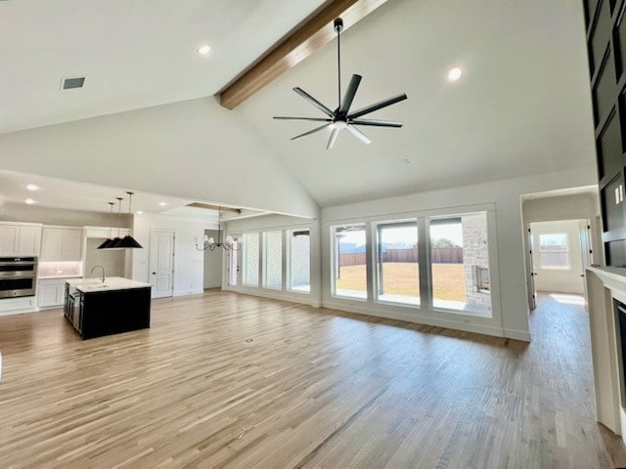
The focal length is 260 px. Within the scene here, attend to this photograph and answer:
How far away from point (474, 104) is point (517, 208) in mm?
2157

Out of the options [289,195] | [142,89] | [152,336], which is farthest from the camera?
[289,195]

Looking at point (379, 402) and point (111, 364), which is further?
point (111, 364)

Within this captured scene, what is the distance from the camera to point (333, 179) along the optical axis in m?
6.39

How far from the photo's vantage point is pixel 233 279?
1073 cm

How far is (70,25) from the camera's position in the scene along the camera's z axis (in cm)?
165

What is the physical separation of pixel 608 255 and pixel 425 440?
229 cm

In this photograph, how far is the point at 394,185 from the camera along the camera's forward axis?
5.91m

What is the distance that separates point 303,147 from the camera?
18.7 feet

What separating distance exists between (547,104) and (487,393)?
3777 mm

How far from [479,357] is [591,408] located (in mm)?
1330

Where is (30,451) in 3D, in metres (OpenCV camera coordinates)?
(-2.19, 1.69, 2.05)

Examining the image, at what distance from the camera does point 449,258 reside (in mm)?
5680

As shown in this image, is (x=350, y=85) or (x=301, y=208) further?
(x=301, y=208)

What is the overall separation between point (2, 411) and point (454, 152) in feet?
22.0

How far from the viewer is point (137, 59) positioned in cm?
245

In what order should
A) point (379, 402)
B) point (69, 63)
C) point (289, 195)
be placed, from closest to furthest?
point (69, 63), point (379, 402), point (289, 195)

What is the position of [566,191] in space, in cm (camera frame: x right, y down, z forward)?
(457, -78, 476)

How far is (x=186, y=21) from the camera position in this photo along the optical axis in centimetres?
225

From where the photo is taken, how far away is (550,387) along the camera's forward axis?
300 cm

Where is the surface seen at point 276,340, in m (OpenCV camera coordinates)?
(-0.65, 1.87, 4.65)

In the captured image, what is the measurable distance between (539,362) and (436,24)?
465 cm

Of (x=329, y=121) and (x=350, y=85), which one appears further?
(x=329, y=121)
